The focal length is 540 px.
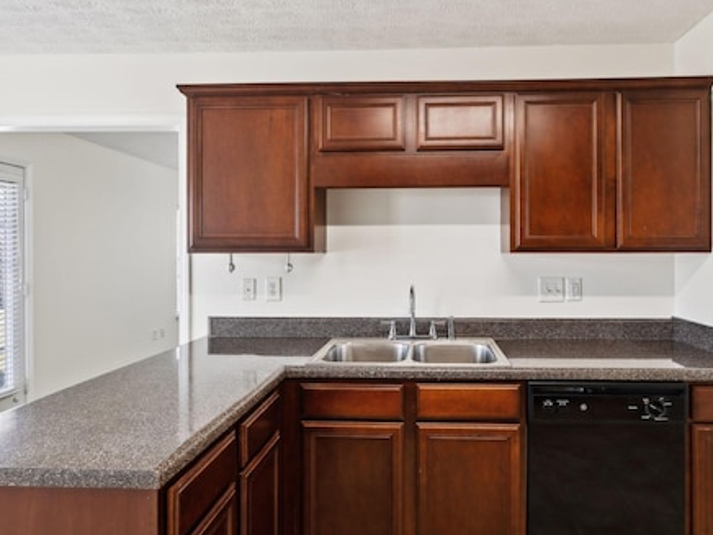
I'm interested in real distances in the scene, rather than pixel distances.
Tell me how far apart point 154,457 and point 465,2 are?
204 cm

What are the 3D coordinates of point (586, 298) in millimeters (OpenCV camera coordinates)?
(1206, 163, 2703)

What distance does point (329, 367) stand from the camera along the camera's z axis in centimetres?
224

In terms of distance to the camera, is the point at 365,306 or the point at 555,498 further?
the point at 365,306

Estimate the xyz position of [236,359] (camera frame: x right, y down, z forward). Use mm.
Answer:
(-506, 393, 2393)

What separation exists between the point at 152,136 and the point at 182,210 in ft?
6.37

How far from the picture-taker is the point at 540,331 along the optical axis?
8.92ft

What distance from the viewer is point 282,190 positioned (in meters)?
2.59

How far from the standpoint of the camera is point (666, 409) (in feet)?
6.53

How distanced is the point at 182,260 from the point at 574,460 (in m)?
2.21

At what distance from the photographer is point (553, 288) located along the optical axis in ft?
8.92

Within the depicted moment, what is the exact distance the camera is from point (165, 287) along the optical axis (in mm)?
6176

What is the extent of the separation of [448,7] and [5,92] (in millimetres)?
2413

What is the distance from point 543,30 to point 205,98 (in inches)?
64.9

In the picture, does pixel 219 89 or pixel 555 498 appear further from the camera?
pixel 219 89

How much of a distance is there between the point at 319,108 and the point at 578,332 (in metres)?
1.72

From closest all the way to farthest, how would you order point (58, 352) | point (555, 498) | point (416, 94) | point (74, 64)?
point (555, 498), point (416, 94), point (74, 64), point (58, 352)

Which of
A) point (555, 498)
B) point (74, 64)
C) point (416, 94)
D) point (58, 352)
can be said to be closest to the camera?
point (555, 498)

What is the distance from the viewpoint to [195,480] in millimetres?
1435

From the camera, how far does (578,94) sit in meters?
2.35

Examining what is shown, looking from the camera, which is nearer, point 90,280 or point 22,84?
point 22,84

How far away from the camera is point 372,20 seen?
2.46 metres

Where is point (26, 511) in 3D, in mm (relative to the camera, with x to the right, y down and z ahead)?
(-725, 542, 1295)
